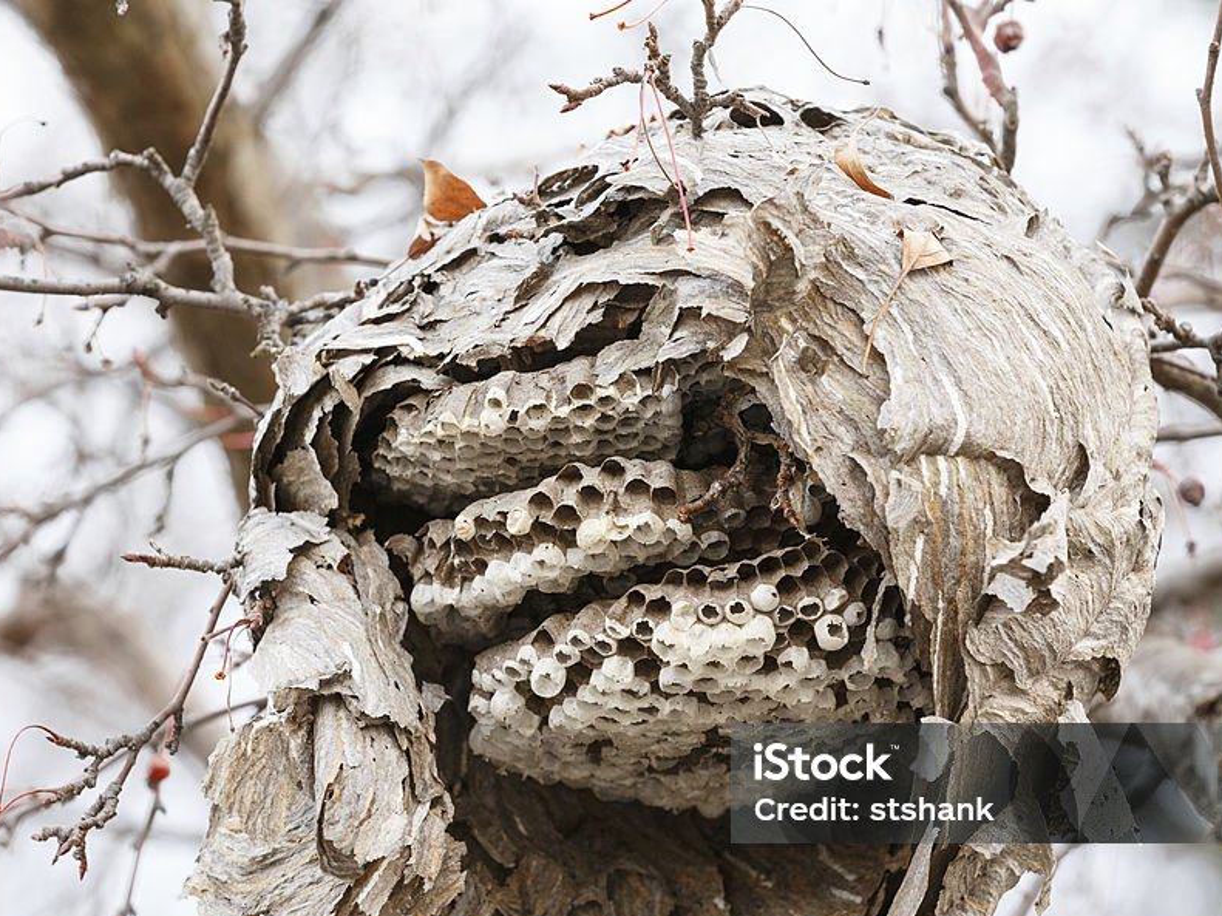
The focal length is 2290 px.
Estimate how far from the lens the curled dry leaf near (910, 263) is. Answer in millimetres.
about 503mm
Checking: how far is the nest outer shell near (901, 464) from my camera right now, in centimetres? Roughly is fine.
about 49cm
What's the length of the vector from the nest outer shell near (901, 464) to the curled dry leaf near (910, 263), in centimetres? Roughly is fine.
about 5cm
